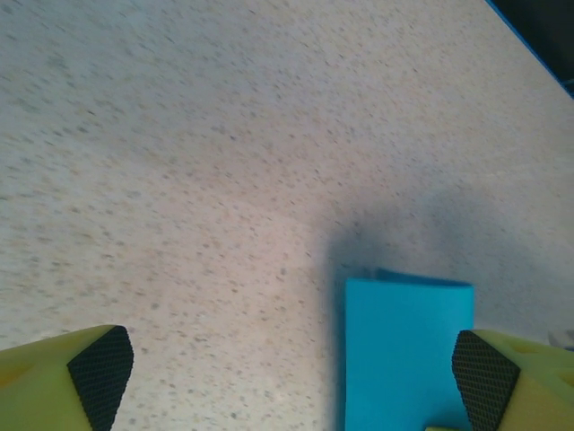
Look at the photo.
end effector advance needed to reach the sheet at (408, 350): 4.3 inches
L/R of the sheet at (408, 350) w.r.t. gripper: right
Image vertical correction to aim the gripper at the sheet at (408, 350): down
